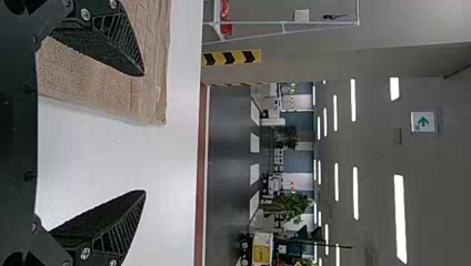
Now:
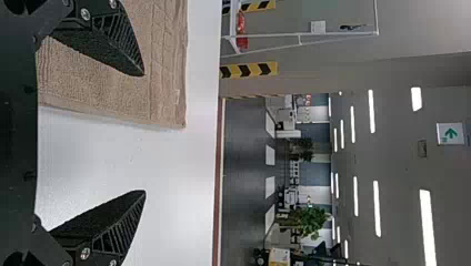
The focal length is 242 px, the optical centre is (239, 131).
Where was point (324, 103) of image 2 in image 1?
[309, 92]
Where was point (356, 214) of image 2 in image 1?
[336, 199]
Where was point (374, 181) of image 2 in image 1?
[354, 167]
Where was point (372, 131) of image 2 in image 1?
[353, 119]
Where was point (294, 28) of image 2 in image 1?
[279, 16]
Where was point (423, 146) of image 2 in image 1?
[399, 134]
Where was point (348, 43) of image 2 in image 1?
[330, 33]
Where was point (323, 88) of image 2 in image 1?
[308, 76]
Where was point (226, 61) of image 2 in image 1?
[210, 48]
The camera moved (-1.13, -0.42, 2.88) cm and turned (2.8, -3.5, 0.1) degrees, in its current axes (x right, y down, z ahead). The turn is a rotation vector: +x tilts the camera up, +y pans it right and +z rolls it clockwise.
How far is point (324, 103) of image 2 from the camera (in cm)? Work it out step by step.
In image 1: (309, 92)
Lens distortion: small
Without the rotation = (309, 92) rotated by (-2.8, 3.5, -0.1) degrees = (325, 103)
Shift in x = 325 − 324 = 1 px, too small to triangulate
Estimated depth ≈ 1097.0 cm
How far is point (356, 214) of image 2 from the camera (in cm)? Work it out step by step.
In image 1: (336, 199)
Lens distortion: small
Without the rotation = (336, 199) rotated by (-2.8, 3.5, -0.1) degrees = (355, 214)
Shift in x = 355 − 356 = -1 px, too small to triangulate
Estimated depth ≈ 795.2 cm
